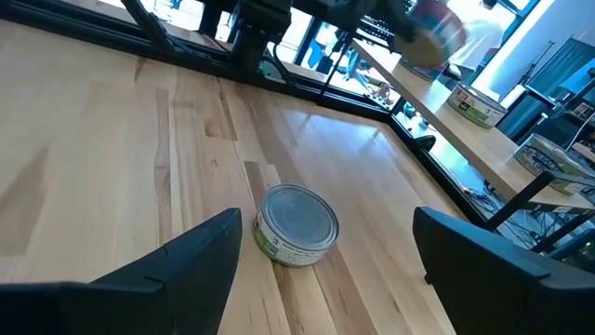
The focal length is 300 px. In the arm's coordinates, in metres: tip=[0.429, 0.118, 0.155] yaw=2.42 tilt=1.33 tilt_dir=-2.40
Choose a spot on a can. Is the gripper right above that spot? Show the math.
Can: pixel (476, 106)
Where the gripper would land: below the picture
Error right in the picture ≈ 0.267 m
Error up in the picture ≈ 0.337 m
Picture right, in the arm's axes = (cos(yaw), sin(yaw)) = (cos(2.42), sin(2.42)) = (-0.751, 0.661)
Picture up, in the arm's axes = (-sin(yaw), cos(yaw)) = (-0.661, -0.751)
Move = error right · picture right + error up · picture up = 0.267 · (-0.751, 0.661) + 0.337 · (-0.661, -0.751) = (-0.423, -0.077) m
Goal = tip + move = (0.429, 0.118) + (-0.423, -0.077) = (0.006, 0.041) m
Length of the move = √((-0.423)² + (-0.077)²) = 0.430 m
Lined up (within 0.02 m)? 0.430 ≥ 0.02, so no
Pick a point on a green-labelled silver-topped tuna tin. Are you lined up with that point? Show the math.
Green-labelled silver-topped tuna tin: pixel (296, 223)
Where the gripper would land: below the picture
Error right in the picture ≈ 0.037 m
Error up in the picture ≈ 0.129 m
Picture right, in the arm's axes = (cos(yaw), sin(yaw)) = (cos(2.42), sin(2.42)) = (-0.751, 0.661)
Picture up, in the arm's axes = (-sin(yaw), cos(yaw)) = (-0.661, -0.751)
Move = error right · picture right + error up · picture up = 0.037 · (-0.751, 0.661) + 0.129 · (-0.661, -0.751) = (-0.113, -0.072) m
Goal = tip + move = (0.429, 0.118) + (-0.113, -0.072) = (0.316, 0.046) m
Length of the move = √((-0.113)² + (-0.072)²) = 0.134 m
Lined up (within 0.02 m)? 0.134 ≥ 0.02, so no
